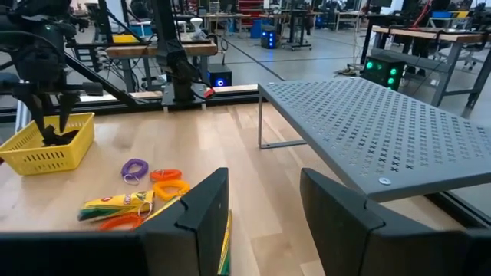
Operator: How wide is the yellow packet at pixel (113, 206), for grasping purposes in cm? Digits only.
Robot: 2.7
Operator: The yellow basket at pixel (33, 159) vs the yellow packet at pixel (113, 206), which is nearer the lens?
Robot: yellow packet
